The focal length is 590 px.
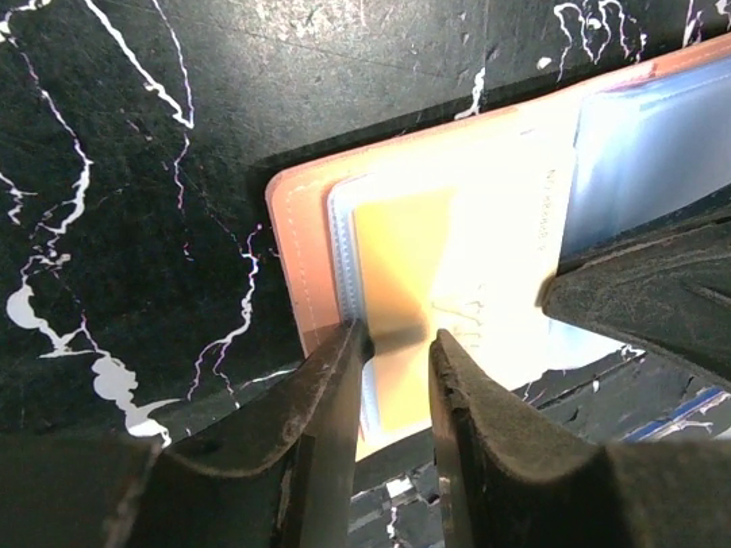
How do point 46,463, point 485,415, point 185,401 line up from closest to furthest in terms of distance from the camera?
point 46,463 < point 485,415 < point 185,401

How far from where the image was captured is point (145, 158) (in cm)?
10.7

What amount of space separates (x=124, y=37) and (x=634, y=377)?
0.791 feet

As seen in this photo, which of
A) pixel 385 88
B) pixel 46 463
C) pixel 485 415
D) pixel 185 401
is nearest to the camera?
pixel 46 463

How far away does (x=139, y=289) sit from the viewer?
12.2 centimetres

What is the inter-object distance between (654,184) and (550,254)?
0.132 feet

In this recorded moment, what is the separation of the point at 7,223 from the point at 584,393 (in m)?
0.215

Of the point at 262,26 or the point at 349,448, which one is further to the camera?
the point at 349,448

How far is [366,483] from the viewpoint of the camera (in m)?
0.204

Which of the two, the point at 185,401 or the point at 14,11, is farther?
the point at 185,401

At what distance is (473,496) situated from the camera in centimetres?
6.7

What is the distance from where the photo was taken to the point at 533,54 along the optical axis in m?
0.130

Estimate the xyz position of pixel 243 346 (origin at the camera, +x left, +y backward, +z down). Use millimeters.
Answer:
(29, -142, 17)

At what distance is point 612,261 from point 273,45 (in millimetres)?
97

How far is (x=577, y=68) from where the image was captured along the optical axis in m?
0.138

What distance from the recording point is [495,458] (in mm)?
65

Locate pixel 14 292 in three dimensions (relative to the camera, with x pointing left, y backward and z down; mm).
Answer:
(65, -111, 3)

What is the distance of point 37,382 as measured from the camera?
12.4cm

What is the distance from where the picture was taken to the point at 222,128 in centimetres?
11.0

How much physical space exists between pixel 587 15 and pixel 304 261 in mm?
86

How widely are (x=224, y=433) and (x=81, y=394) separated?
66 mm

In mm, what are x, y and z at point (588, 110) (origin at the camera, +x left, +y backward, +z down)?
(-55, -141, -41)
